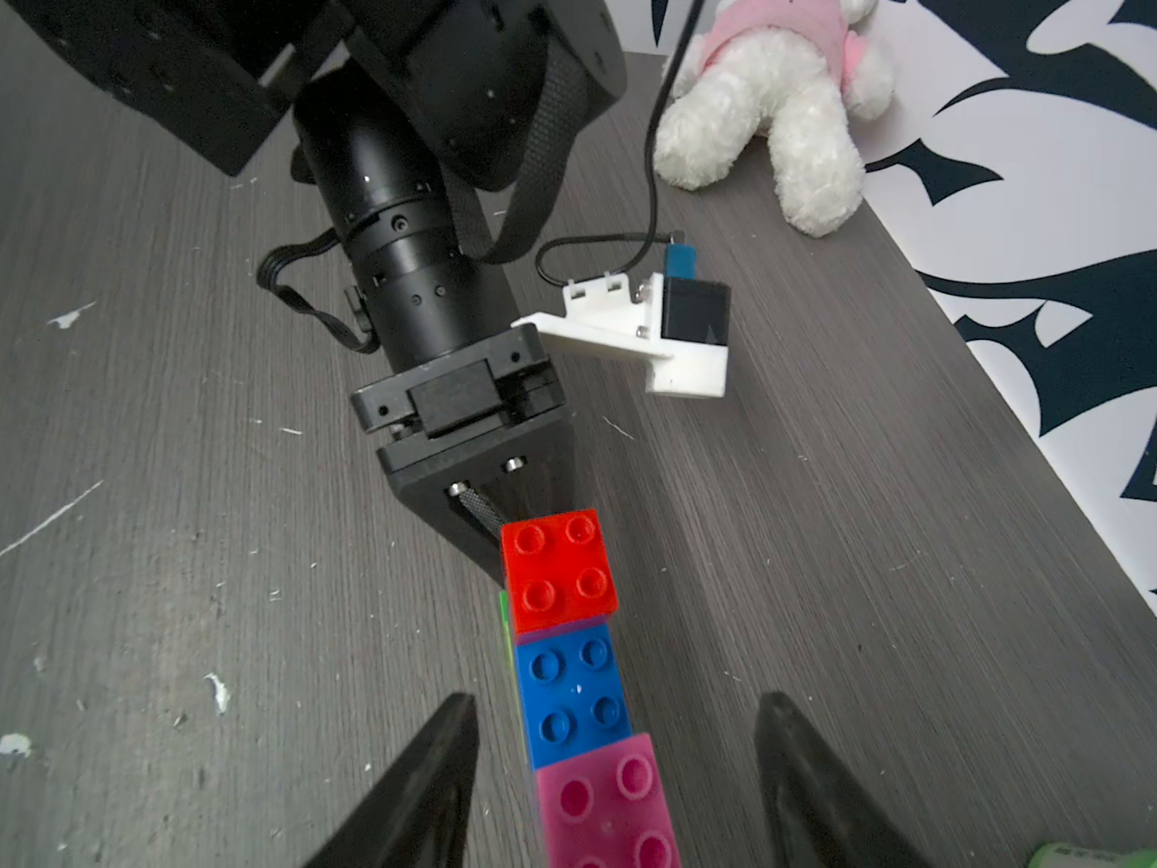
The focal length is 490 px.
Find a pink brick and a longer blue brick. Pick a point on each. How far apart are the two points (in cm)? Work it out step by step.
Pink brick: pixel (605, 801), depth ≈ 12.6 cm
Longer blue brick: pixel (572, 696), depth ≈ 14.8 cm
Gap across the image ≈ 1.9 cm
Depth gap = 14.8 - 12.6 = 2.2 cm
Straight-line distance = sqrt(gap across the image^2 + depth gap^2) = sqrt(1.9^2 + 2.2^2) = 2.9 cm
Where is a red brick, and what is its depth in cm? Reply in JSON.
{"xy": [559, 569], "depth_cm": 14.8}
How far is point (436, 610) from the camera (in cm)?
22.6
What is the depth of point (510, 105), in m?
0.152
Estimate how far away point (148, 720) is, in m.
0.186
